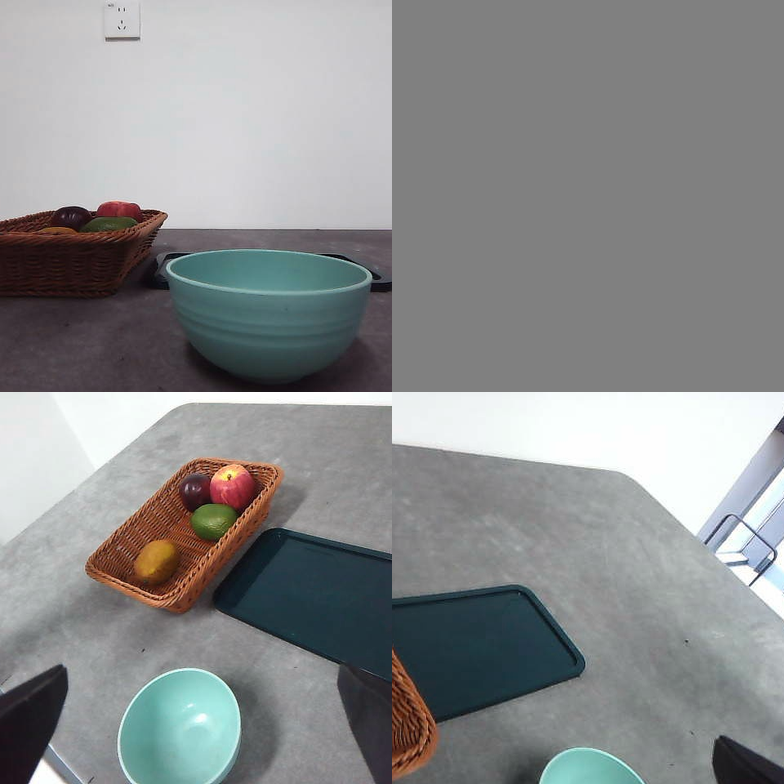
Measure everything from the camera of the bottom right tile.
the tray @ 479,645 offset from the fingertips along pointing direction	40.2cm
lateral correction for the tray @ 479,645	left: 7.6cm
